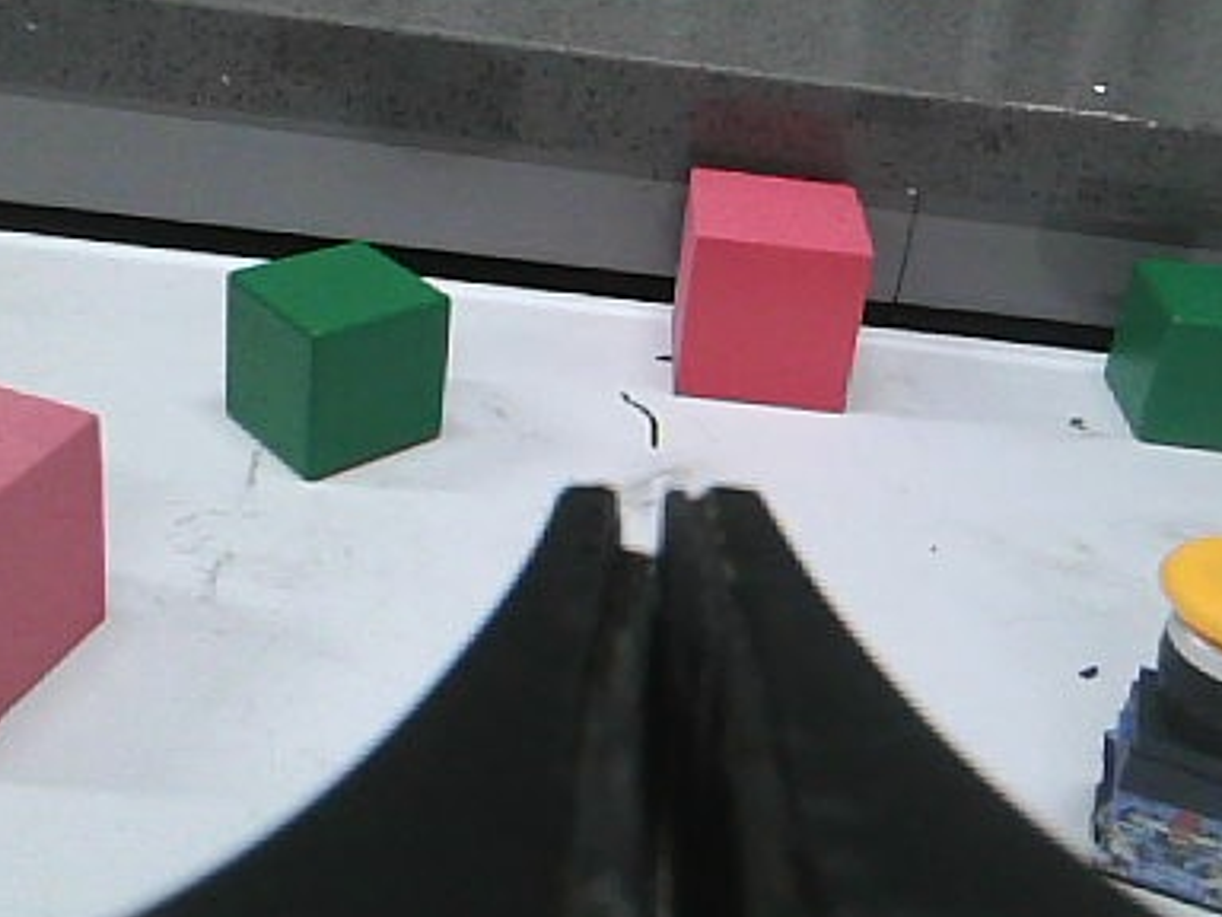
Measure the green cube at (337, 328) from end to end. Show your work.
Physical span ≈ 6.7 cm
Edges: (337, 249), (337, 469)
Span in the image = 469 - 249 = 220 px
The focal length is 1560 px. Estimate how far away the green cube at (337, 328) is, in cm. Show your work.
Depth = focal length * physical span / span in the image = 1560 * 6.7 / 220 = 47.5 cm
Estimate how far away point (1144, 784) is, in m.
0.34
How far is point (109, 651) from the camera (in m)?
0.38
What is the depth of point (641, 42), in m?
0.57
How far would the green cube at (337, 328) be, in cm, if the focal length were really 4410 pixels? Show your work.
Depth = focal length * physical span / span in the image = 4410 * 6.7 / 220 = 134.3 cm
